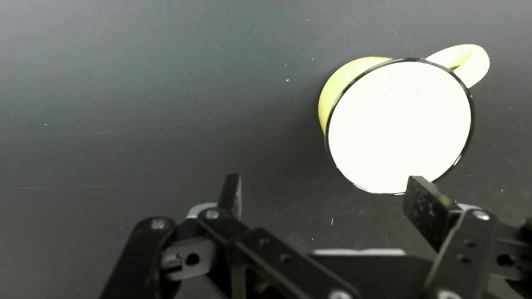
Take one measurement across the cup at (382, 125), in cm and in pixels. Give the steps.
True size ≈ 9.7 cm
Opposite edges: (324, 133), (473, 113)
Apparent size = √((473 - 324)² + (133 - 113)²) = 150 px
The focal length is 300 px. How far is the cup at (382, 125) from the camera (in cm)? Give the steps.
Distance from the camera = focal length × true size / apparent size = 300 × 9.7 / 150 = 19.4 cm
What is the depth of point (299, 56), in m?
0.267
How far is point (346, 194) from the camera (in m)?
0.317
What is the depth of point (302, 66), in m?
0.270
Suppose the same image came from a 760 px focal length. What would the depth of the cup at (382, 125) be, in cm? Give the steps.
Distance from the camera = focal length × true size / apparent size = 760 × 9.7 / 150 = 49.1 cm
